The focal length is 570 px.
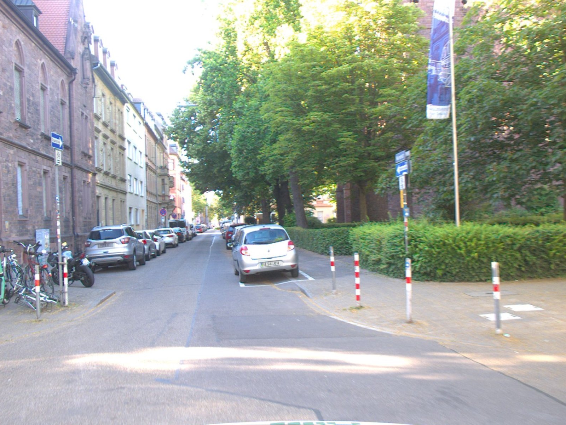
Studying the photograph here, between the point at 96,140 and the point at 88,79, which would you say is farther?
the point at 96,140

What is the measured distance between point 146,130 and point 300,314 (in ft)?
184

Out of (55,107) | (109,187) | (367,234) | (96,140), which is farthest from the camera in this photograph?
(109,187)

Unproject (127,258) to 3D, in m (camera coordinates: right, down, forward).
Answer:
(-5.69, 1.59, 20.99)

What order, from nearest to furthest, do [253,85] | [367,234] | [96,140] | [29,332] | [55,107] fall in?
[29,332] < [367,234] < [55,107] < [253,85] < [96,140]

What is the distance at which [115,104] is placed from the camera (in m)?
43.9

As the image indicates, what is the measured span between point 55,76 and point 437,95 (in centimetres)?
2023

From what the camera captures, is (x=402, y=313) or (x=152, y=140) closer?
(x=402, y=313)

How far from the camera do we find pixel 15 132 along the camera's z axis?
21536mm

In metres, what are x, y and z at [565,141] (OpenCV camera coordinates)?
(7.36, -1.77, 14.86)

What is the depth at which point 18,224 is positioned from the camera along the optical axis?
72.1ft

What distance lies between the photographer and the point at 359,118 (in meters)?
28.1

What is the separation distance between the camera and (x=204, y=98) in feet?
135

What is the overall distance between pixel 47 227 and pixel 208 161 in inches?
823

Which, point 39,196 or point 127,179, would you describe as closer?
point 39,196

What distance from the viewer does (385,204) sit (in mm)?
41623

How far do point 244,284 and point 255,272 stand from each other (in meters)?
0.68

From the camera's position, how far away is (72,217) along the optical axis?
30000 mm

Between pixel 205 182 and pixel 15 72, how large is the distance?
3292cm

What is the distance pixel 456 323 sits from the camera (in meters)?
8.72

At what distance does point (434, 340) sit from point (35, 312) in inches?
303

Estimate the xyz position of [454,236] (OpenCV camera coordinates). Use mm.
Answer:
(3806, 494, 12646)

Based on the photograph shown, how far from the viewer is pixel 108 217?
132ft
